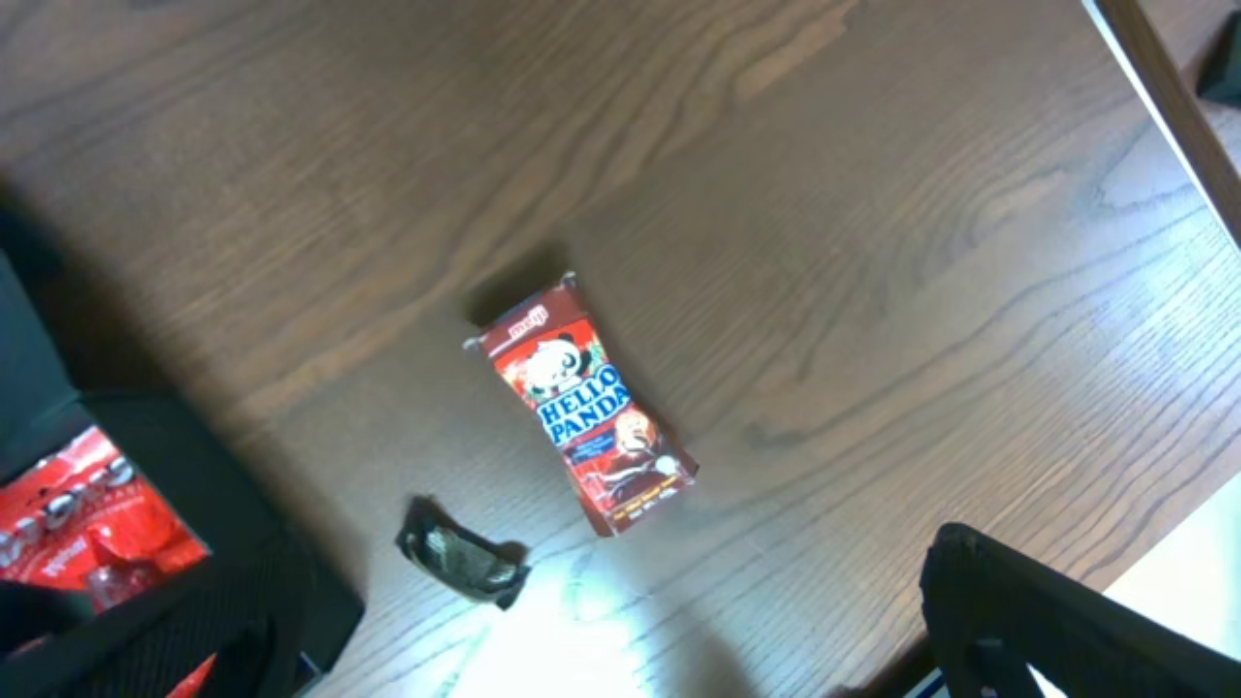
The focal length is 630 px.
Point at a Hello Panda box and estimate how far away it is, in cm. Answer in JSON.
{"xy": [631, 468], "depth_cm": 36.4}
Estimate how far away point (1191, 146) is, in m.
0.48
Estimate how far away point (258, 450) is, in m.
0.38
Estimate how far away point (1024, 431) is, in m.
0.46
